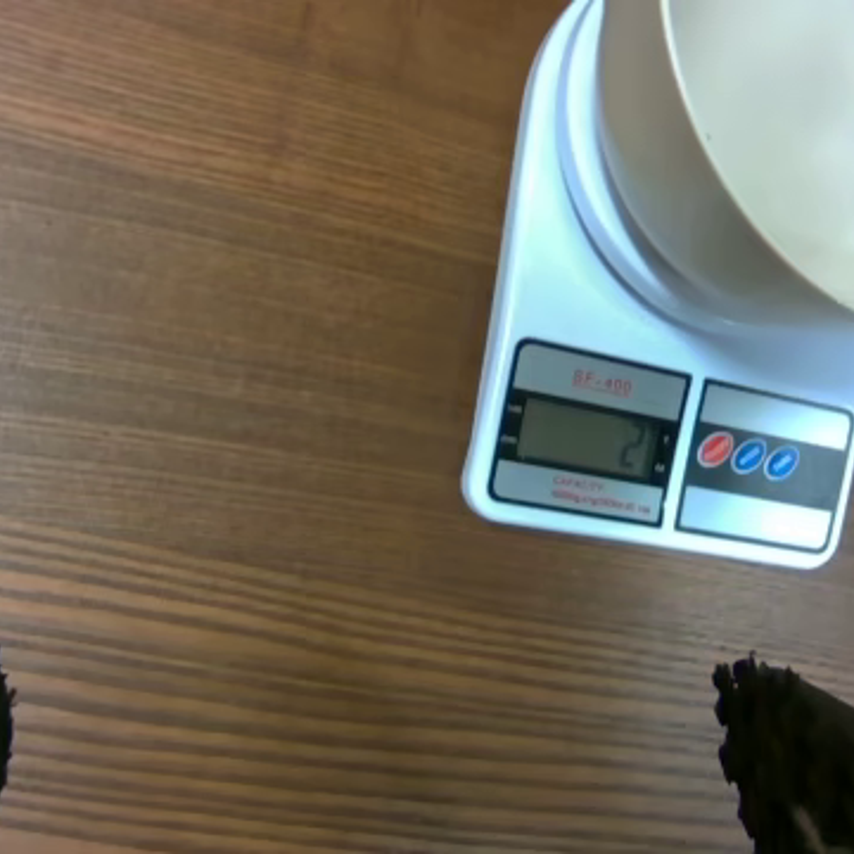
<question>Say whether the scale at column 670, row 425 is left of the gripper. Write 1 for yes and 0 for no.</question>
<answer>0</answer>
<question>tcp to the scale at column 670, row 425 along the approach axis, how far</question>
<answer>17.2 centimetres</answer>
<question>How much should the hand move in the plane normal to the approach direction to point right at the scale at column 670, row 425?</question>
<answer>right: 10.0 centimetres / down: 4.6 centimetres</answer>
